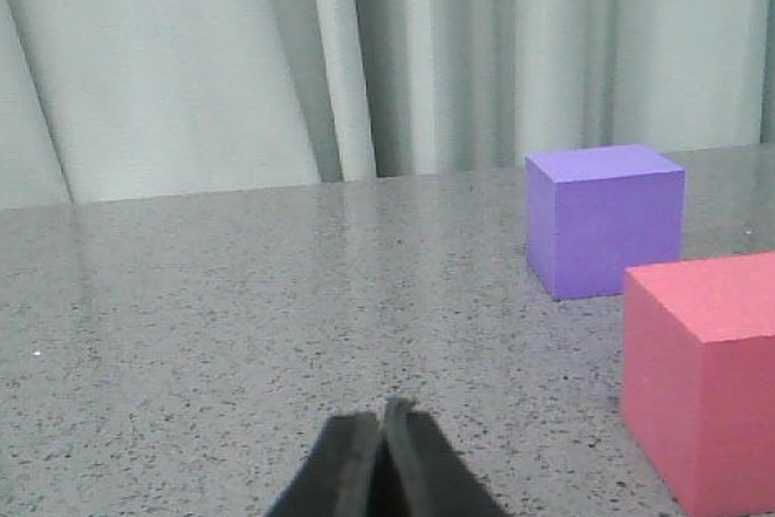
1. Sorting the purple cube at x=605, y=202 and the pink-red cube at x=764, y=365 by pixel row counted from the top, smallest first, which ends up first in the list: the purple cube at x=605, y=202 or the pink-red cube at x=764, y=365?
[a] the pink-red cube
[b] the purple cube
[b] the purple cube
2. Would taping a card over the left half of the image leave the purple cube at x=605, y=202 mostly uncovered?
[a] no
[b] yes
[b] yes
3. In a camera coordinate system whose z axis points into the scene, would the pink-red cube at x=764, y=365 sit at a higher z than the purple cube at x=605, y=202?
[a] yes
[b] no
[b] no
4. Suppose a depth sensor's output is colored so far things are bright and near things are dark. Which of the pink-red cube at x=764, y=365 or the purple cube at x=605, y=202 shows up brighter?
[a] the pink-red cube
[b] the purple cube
[b] the purple cube
